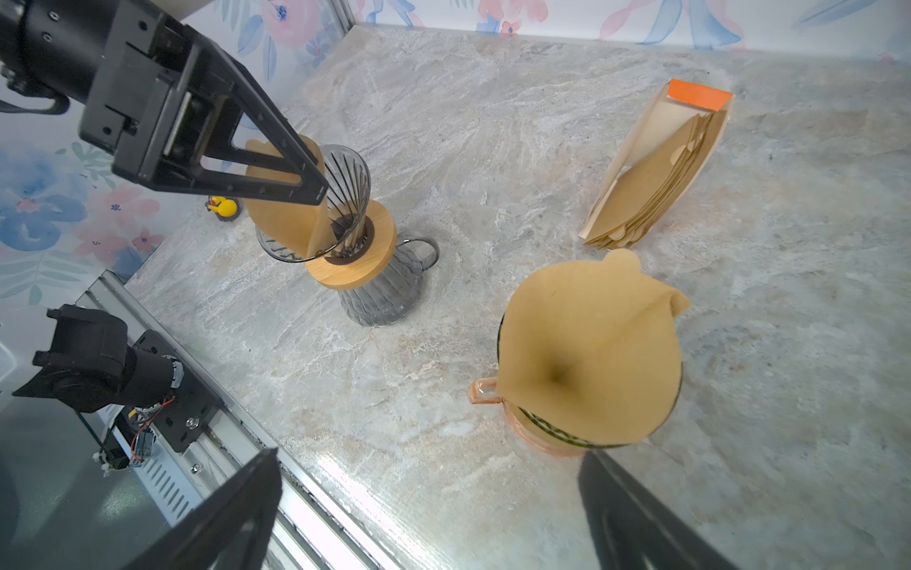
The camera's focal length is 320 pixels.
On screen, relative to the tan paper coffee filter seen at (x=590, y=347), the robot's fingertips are lower.
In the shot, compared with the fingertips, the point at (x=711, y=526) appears lower.
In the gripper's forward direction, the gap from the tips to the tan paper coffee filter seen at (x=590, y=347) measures 0.110 metres.
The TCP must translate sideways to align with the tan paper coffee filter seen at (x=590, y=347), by 0.108 metres right.
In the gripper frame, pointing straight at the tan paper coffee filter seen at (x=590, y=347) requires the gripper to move down.
